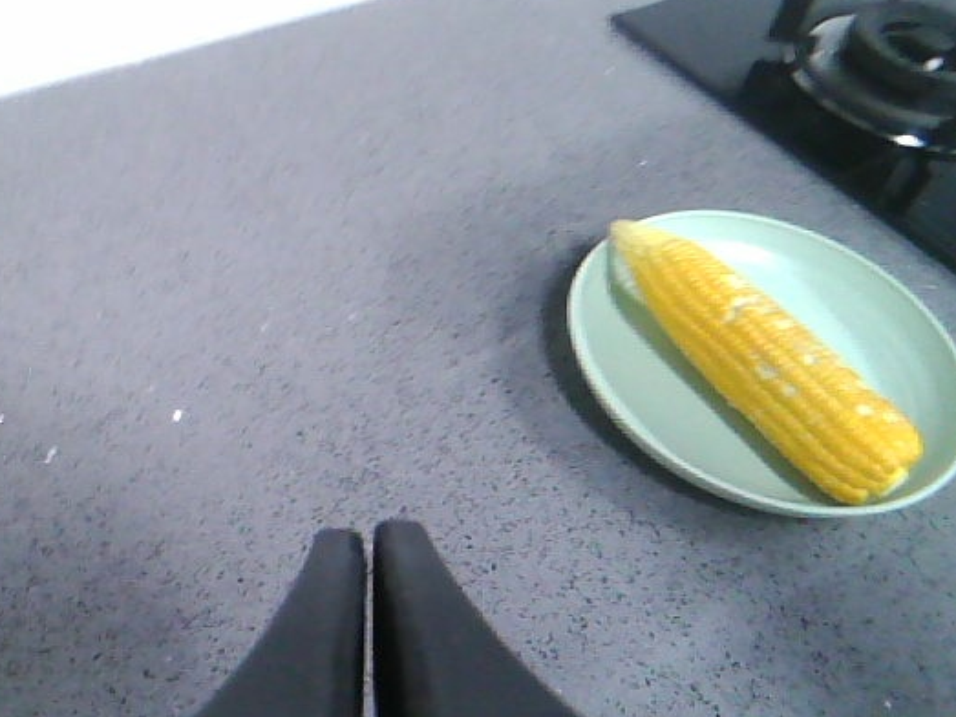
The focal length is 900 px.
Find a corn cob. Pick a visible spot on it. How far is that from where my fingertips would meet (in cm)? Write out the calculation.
Where the fingertips would meet: at (370, 577), depth: about 12.0 cm
Corn cob: at (845, 434), depth: about 39.4 cm
Ahead = object depth - fingertip depth = 39.4 - 12.0 = 27.4 cm
Right of the fingertips: about 20.5 cm
Down from the fingertips: about 0.6 cm
Straight-line distance = sqrt(ahead^2 + right^2 + down^2) = sqrt(27.4^2 + 20.5^2 + 0.6^2) = 34.2 cm
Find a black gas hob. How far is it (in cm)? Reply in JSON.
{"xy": [841, 53], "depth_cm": 66.0}
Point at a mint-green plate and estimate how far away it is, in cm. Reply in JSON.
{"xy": [845, 297], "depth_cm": 50.3}
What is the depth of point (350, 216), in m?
0.529
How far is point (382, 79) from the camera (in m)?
0.623
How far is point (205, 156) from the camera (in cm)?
55.3
